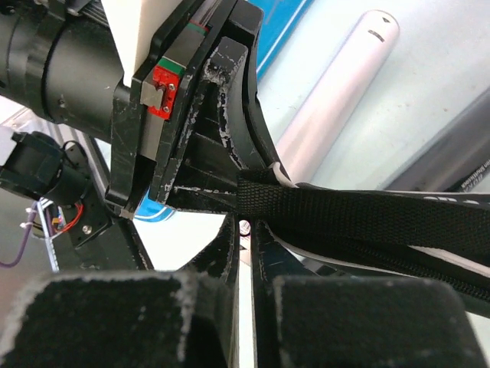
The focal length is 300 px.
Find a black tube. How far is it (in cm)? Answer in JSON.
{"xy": [458, 151], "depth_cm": 32.6}
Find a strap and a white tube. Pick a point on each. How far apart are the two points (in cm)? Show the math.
Strap: pixel (383, 218), depth ~ 11.2 cm
White tube: pixel (308, 138), depth ~ 38.6 cm
Offset in the image plane ~ 7.7 cm
Depth offset = 38.6 - 11.2 = 27.4 cm
Total distance = sqrt(offset in the image plane**2 + depth offset**2) = sqrt(7.7**2 + 27.4**2) = 28.5 cm
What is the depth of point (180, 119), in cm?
11.7
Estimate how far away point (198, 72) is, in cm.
10.9
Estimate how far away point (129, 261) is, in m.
0.439
